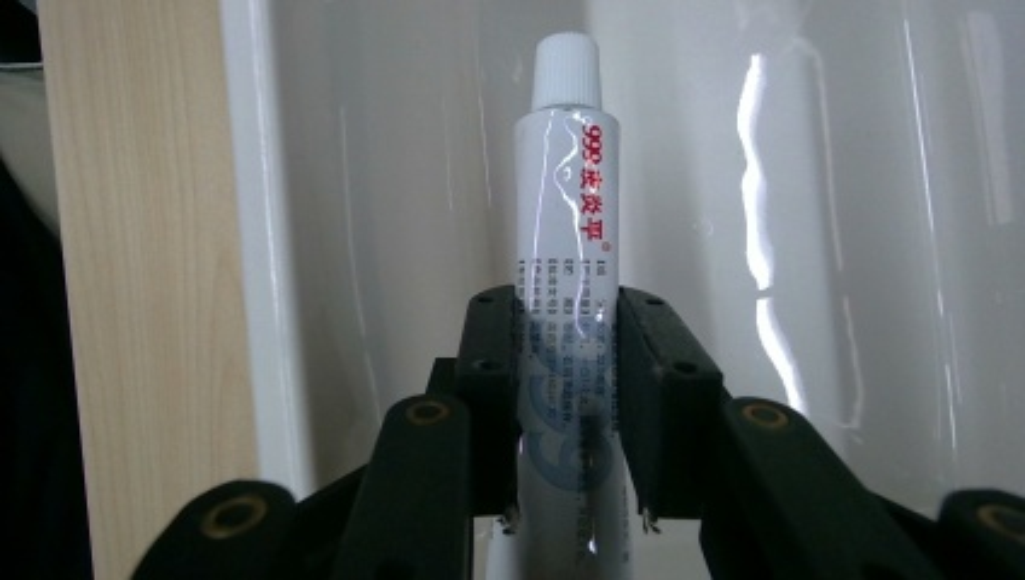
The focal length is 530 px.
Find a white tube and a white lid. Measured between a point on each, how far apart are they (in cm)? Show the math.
White tube: pixel (566, 542), depth ~ 8.9 cm
White lid: pixel (566, 80), depth ~ 10.3 cm
Offset in the image plane ~ 8.4 cm
Depth offset = 10.3 - 8.9 = 1.4 cm
Straight-line distance = sqrt(offset in the image plane**2 + depth offset**2) = sqrt(8.4**2 + 1.4**2) = 8.5 cm
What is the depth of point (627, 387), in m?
0.091
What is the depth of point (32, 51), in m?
0.420
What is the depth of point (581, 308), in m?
0.095
